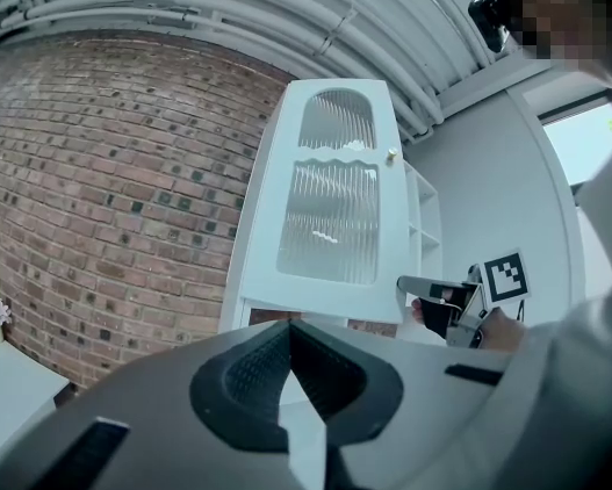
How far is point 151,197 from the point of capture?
17.87 inches

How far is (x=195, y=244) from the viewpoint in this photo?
0.534m

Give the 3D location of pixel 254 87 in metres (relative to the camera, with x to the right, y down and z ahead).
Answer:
(-0.249, -0.829, 0.686)

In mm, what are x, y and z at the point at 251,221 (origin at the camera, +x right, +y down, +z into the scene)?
(-118, -51, 365)

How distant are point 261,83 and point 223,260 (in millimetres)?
961

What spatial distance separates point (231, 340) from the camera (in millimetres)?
78

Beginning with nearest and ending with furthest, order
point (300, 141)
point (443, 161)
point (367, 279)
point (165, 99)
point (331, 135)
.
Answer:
point (367, 279), point (331, 135), point (300, 141), point (165, 99), point (443, 161)

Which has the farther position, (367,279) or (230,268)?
(230,268)

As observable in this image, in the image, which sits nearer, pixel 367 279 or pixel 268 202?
pixel 367 279

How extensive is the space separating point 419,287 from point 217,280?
581 mm

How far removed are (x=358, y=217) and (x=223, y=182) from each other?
525 millimetres

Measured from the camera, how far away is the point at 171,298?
479 mm

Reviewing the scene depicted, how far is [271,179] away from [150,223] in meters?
0.461

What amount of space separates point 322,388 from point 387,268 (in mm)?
266

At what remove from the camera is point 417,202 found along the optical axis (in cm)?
73.6

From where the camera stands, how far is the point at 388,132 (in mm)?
339

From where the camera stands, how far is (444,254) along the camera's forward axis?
1.048 meters

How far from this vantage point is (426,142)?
1.247 m

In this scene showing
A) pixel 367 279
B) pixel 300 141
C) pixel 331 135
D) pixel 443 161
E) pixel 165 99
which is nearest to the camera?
pixel 367 279

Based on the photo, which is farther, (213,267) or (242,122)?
(242,122)

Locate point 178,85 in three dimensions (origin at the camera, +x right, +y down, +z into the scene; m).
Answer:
(-0.568, -0.729, 0.481)

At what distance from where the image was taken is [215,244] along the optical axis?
570 millimetres

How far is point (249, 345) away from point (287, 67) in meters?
1.374
